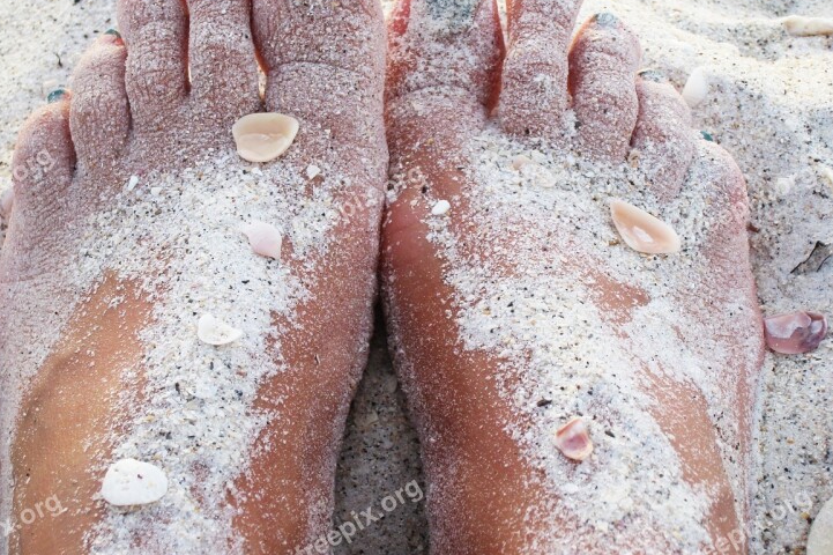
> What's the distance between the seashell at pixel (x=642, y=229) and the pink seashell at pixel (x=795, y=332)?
About 4.0 centimetres.
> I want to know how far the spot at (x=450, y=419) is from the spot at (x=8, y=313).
About 9.8 centimetres.
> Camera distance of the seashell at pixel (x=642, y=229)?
About 29.2 centimetres.
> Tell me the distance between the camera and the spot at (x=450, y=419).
About 27.3 centimetres.
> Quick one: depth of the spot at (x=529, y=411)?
About 26.1 centimetres.
